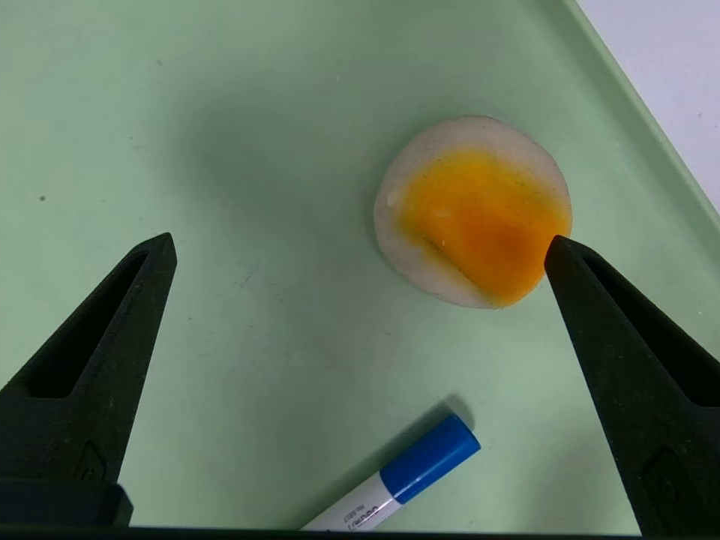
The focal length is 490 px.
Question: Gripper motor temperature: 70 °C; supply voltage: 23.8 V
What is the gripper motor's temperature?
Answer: The gripper motor's temperature is 70 °C.

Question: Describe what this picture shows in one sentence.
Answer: Two dark gripper fingers reach over a pale green tray holding a round whitish object with a yellow-orange patch and a white pen with a blue cap.

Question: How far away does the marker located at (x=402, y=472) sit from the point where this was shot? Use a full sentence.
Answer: In this image, the depth of the marker located at (x=402, y=472) is roughly 0.187 metres.

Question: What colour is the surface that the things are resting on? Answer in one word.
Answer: Green

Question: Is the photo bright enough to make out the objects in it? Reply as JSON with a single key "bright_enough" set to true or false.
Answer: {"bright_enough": true}

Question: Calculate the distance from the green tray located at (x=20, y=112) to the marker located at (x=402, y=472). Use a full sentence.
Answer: The direct distance between the green tray located at (x=20, y=112) and the marker located at (x=402, y=472) works out to 0.191 metres.

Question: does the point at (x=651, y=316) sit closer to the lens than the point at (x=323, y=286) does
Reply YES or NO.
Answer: YES

